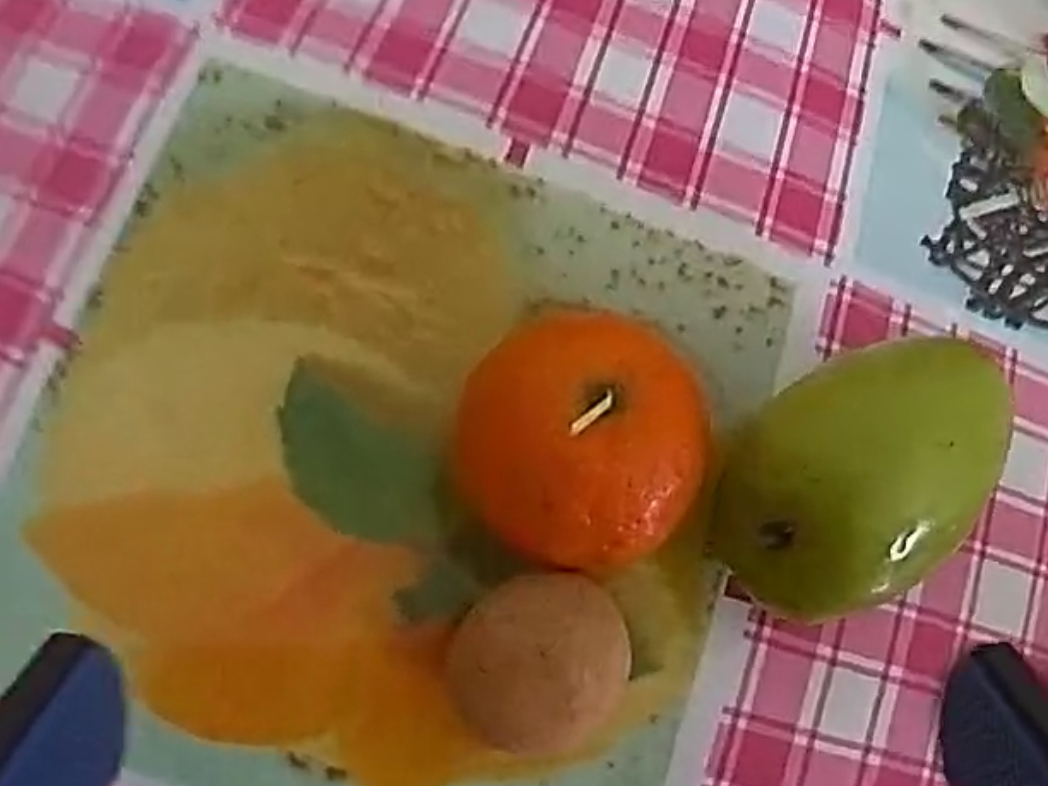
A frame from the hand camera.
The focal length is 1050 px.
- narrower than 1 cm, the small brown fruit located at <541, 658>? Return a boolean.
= false
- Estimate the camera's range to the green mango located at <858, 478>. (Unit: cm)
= 14.4
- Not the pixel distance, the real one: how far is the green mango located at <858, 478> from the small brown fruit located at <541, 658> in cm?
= 5.1
